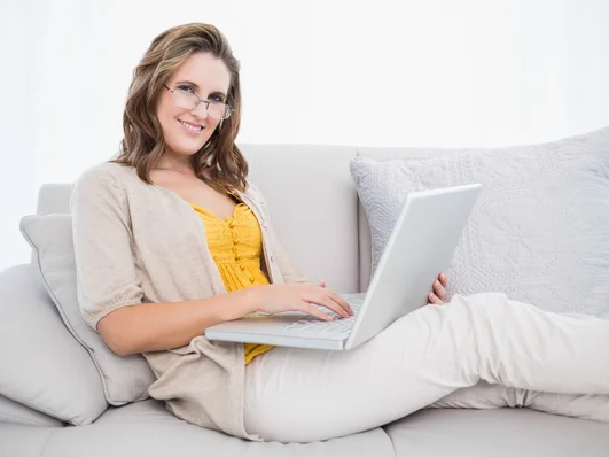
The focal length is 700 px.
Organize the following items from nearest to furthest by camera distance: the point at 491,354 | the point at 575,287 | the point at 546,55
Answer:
the point at 491,354 → the point at 575,287 → the point at 546,55

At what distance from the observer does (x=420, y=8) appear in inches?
132

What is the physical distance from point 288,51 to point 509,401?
2.39 meters

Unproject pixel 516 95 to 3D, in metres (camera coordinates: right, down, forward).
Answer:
(1.03, -0.64, 3.38)

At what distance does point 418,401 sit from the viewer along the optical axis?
128 cm

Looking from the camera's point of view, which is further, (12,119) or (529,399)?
(12,119)

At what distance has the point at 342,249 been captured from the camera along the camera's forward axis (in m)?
1.89

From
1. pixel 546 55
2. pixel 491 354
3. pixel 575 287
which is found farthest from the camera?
pixel 546 55

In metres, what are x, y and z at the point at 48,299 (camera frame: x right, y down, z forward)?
(-0.54, 0.15, 1.48)

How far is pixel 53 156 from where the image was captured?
3.47 m

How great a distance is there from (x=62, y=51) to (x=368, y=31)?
4.91ft

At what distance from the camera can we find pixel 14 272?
1.53 m

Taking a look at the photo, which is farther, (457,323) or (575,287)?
(575,287)

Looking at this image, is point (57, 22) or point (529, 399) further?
point (57, 22)

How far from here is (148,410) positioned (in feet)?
4.57

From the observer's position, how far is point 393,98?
3.38 meters

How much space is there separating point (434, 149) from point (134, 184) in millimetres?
913

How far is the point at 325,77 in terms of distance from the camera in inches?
133

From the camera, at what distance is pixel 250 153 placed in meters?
2.00

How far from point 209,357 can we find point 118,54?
8.03ft

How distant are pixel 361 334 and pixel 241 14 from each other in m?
2.56

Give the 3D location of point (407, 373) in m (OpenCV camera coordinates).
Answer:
(0.19, 0.26, 1.26)

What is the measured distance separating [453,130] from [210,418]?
244cm
